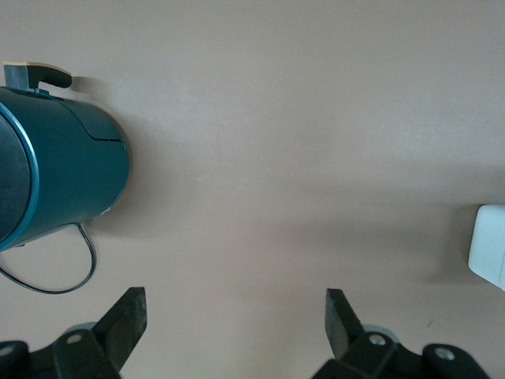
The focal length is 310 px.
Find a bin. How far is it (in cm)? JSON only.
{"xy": [491, 244], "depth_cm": 55.7}
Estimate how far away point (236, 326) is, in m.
0.646
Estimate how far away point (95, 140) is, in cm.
48.7
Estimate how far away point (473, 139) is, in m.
0.590
